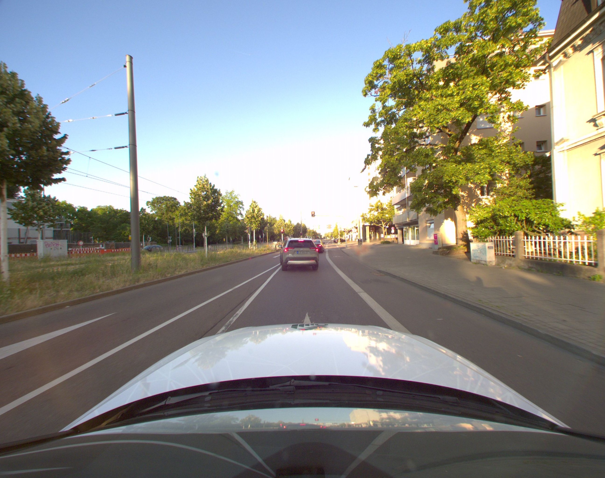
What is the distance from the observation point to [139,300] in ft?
19.6

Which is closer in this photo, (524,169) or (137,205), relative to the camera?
(137,205)

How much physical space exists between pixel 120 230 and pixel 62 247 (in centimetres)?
3982

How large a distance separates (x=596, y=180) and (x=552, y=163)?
1893mm

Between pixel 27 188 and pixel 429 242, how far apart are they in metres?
25.1

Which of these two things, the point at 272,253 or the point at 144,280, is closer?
the point at 144,280

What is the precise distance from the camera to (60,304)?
531cm

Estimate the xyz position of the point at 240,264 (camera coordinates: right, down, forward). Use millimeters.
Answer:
(-4211, 1690, 14422)

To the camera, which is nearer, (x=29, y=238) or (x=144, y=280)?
(x=144, y=280)

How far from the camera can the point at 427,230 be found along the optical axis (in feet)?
72.2

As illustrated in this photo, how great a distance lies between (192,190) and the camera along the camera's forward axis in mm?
15500

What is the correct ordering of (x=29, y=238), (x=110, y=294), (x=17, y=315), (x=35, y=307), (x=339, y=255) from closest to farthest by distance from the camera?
(x=17, y=315) < (x=35, y=307) < (x=110, y=294) < (x=339, y=255) < (x=29, y=238)

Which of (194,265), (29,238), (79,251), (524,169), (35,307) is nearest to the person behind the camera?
(35,307)

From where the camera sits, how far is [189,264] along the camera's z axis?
13.8 metres

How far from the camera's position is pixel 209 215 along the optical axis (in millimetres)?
15862

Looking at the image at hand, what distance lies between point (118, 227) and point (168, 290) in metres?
69.0

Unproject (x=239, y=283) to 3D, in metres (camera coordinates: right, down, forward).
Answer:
(-2.45, 1.64, 8.25)

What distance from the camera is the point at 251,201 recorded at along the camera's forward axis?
1048 inches

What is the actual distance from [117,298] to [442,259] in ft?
47.2

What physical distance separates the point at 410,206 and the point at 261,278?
10.2 metres

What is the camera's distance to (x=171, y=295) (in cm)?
647

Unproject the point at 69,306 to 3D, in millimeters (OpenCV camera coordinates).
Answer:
(-5660, 1623, 5405)

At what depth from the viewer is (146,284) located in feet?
25.5
